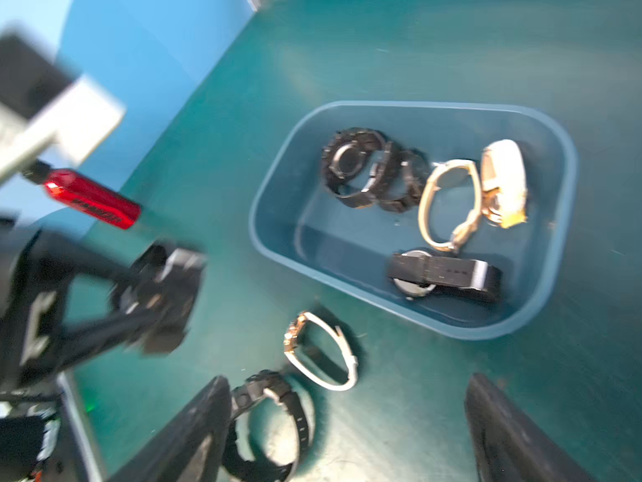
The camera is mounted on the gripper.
Measuring horizontal pixel position from the image's left edge, is the pale-strapped watch near (306, 317) nearer to that edge than the black-strapped watch near (412, 161)?
Answer:
yes
If this photo were flipped upside down, would the black-strapped watch near (412, 161) appear below the pale-strapped watch near (306, 317)?
Answer:
yes
Sweeping upward from the bottom border of the picture, would the black-strapped watch near (412, 161) be reached after the pale-strapped watch near (306, 317)?
Answer:
yes
Seen from behind a backlit sign showing this photo, does the black-strapped watch near (412, 161) appear to the left or right of the pale-strapped watch near (306, 317)?
Answer:
left
